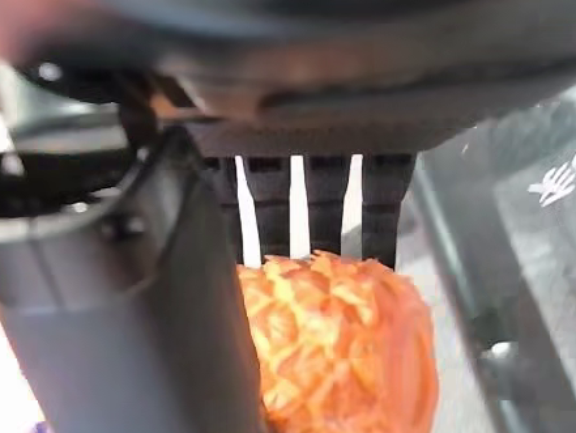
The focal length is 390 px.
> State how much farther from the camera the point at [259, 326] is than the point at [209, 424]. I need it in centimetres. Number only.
3.6
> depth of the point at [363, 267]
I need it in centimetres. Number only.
10.6
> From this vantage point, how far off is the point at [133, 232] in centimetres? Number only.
4.6
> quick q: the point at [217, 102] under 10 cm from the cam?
yep
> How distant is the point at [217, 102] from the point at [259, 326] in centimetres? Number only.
5.8
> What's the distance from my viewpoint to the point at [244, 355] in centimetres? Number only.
6.6
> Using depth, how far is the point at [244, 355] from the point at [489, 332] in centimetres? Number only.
25.5
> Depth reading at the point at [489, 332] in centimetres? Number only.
26.6
